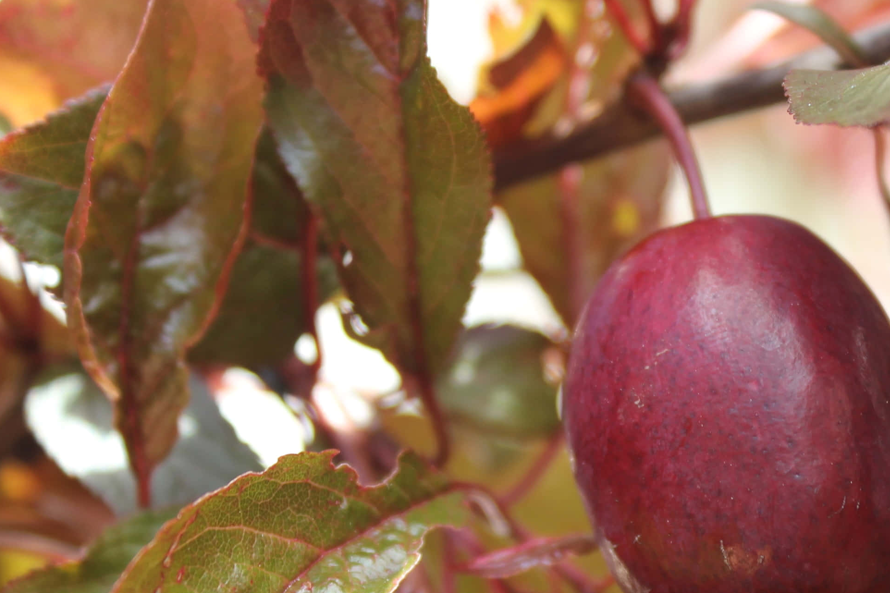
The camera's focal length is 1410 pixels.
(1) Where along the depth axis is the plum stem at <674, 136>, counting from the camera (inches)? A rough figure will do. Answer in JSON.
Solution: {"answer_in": 6}
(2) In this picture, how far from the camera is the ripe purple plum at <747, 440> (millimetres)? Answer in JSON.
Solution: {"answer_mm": 122}
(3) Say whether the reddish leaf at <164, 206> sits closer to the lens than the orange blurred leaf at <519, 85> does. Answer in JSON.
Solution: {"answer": true}
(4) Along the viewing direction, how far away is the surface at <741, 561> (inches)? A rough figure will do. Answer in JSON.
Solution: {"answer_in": 5}
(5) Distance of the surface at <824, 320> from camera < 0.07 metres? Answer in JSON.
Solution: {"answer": false}
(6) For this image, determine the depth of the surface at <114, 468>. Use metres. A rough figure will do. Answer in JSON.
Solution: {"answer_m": 0.16}
